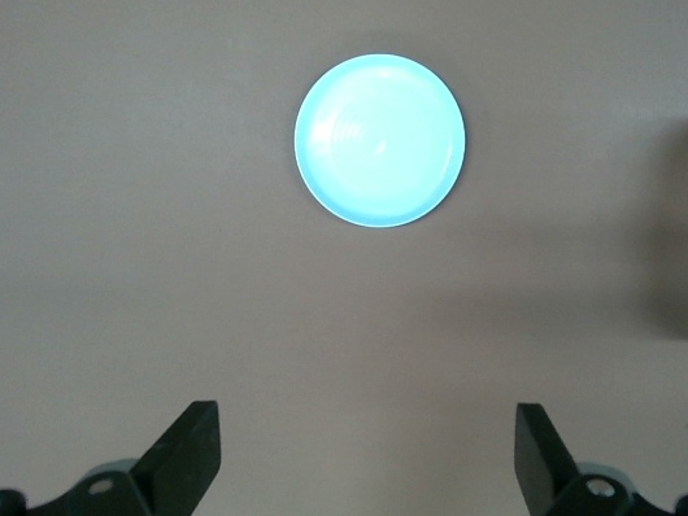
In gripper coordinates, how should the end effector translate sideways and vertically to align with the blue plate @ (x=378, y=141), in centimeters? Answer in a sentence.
To center the blue plate @ (x=378, y=141) on the tool axis, the gripper moves 1.3cm to the left and 13.8cm up.
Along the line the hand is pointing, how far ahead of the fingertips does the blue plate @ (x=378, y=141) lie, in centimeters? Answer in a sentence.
The fingertips would draw level with the blue plate @ (x=378, y=141) after a forward move of 40.9cm.
